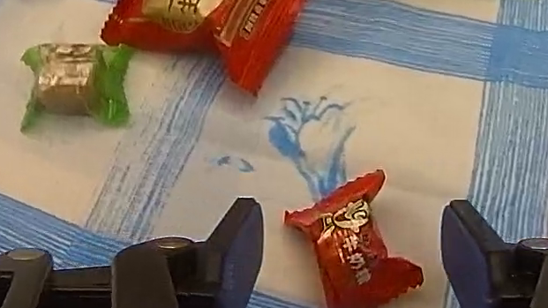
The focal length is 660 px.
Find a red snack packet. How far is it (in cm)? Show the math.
Pixel: (359, 272)
Endpoints: (331, 192), (385, 302)
Size in the image = √((385 - 331)² + (302 - 192)²) = 123 px
Actual size ≈ 3.3 cm
Distance = focal length · actual size / size in the image = 660 · 3.3 / 123 = 17.7 cm
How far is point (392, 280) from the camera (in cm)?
16.6
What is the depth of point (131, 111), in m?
0.214
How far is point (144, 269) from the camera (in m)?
0.086
